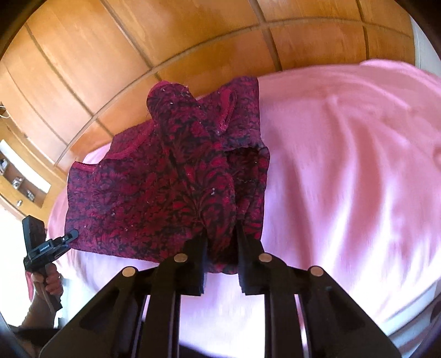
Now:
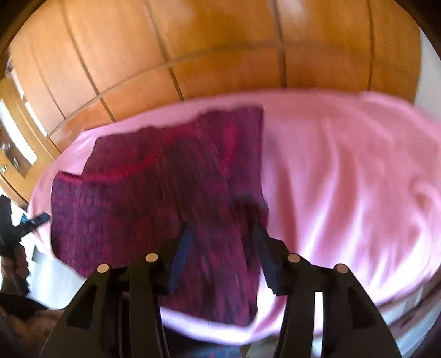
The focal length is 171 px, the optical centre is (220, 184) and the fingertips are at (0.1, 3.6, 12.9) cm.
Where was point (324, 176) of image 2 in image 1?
[339, 161]
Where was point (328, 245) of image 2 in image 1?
[353, 250]
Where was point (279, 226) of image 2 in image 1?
[292, 238]
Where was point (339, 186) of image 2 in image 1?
[358, 172]
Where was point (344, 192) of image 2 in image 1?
[365, 180]
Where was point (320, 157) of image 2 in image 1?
[331, 138]
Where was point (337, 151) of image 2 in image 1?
[349, 128]
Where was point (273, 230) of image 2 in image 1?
[283, 244]
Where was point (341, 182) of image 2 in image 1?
[360, 166]
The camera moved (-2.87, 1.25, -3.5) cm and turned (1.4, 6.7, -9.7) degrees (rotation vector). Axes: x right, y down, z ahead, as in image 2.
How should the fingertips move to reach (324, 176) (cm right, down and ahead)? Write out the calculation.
In image 1: (339, 161)
Lens distortion: too large to triangulate
Depth ≈ 21.3 cm
Right of the camera ≈ 15.1 cm
Down from the camera ≈ -1.2 cm
Offset = (right, down, depth) - fingertips = (15.1, -1.2, 21.3) - (0.1, 3.6, 12.9) = (15.0, -4.8, 8.4) cm
Between the fingers? no
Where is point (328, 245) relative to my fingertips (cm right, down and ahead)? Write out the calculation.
In image 1: (353, 250)
Lens distortion: too large to triangulate
Depth ≈ 15.3 cm
Right of the camera ≈ 12.1 cm
Down from the camera ≈ 6.8 cm
Offset = (right, down, depth) - fingertips = (12.1, 6.8, 15.3) - (0.1, 3.6, 12.9) = (12.0, 3.2, 2.4) cm
Between the fingers? no
